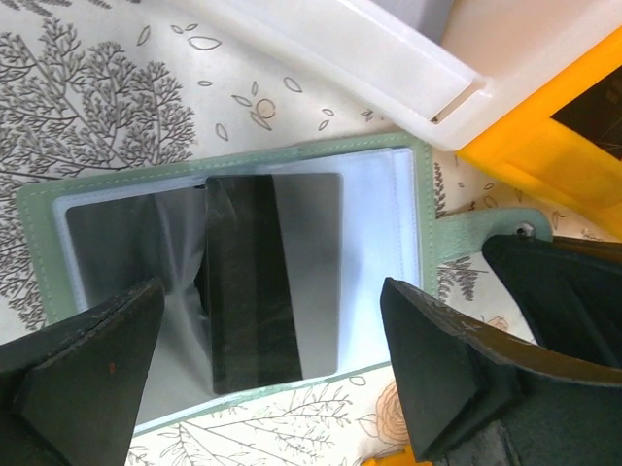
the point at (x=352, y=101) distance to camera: 17 cm
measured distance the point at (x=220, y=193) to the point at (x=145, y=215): 3 cm
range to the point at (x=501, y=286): 22 cm
